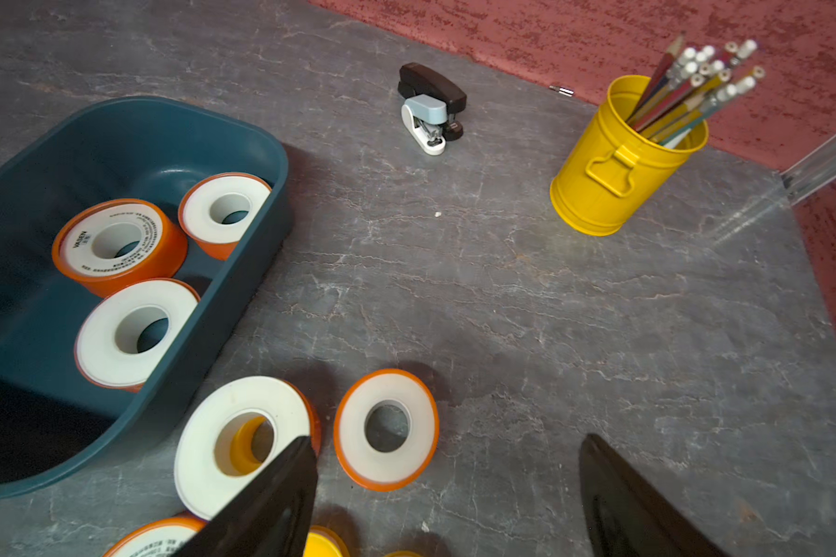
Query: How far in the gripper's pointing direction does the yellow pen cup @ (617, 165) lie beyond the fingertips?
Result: It's 22.8 cm.
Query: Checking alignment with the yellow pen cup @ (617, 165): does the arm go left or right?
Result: Easy: right.
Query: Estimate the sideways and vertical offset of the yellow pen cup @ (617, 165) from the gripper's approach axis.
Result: The gripper should go 15.2 cm to the right and 4.4 cm up.
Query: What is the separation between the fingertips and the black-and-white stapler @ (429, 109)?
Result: roughly 31.8 cm
